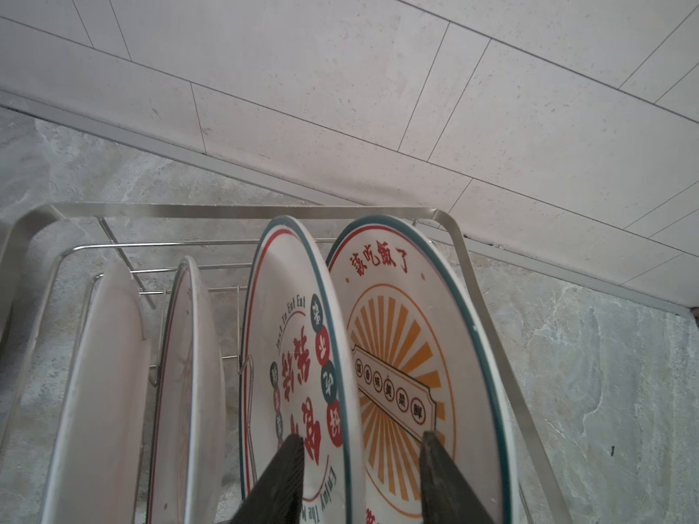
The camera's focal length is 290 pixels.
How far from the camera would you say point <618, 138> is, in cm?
Estimated at 29.6 cm.
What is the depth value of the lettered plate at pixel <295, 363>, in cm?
The lettered plate at pixel <295, 363> sits about 15.1 cm away.
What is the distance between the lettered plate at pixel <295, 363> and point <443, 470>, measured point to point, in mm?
It's about 95 mm.
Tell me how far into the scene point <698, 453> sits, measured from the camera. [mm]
Approximately 327 mm.
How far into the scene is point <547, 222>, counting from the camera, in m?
Looks like 0.393 m.
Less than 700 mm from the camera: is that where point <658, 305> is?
yes
